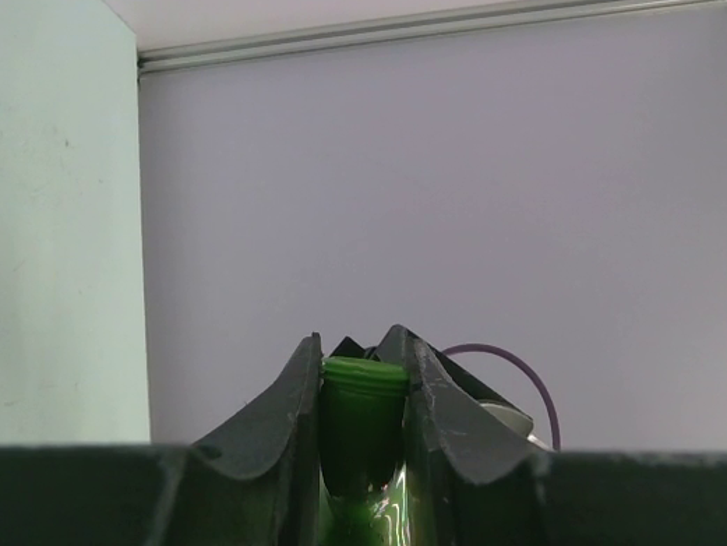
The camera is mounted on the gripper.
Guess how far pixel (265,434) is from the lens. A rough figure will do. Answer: approx. 0.09 m
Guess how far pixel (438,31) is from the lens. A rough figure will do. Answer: approx. 0.87 m
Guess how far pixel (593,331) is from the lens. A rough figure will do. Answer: approx. 0.81 m
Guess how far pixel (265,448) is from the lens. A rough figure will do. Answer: approx. 0.08 m
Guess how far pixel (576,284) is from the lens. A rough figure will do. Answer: approx. 0.82 m
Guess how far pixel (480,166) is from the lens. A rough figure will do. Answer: approx. 0.85 m
